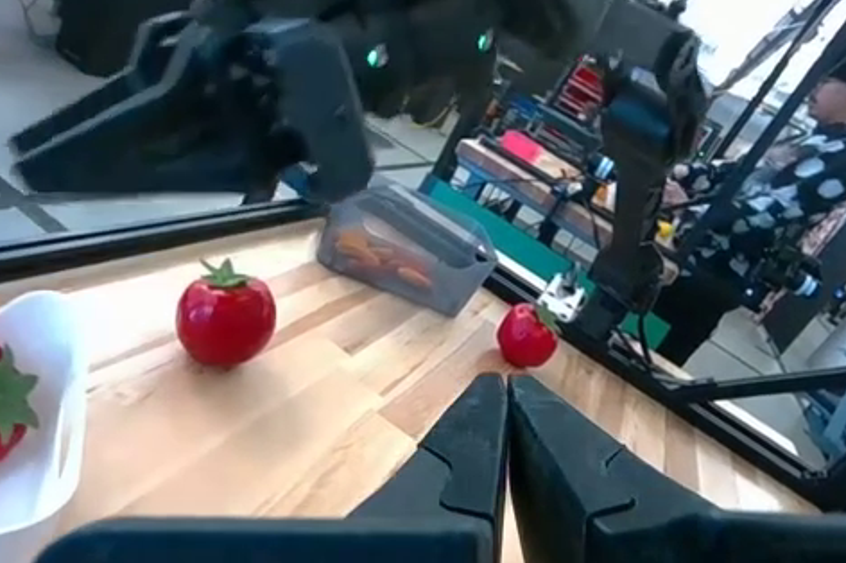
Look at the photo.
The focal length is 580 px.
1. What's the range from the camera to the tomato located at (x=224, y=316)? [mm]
Around 382 mm.
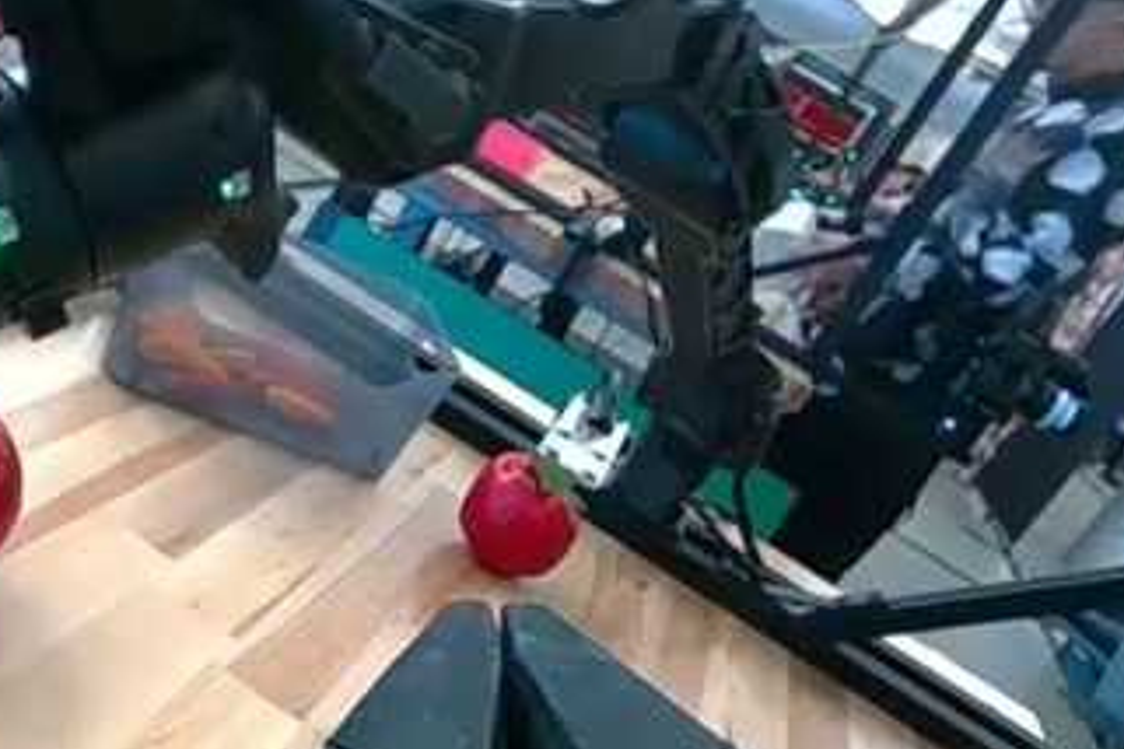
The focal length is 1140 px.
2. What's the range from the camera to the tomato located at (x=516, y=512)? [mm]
Around 626 mm.
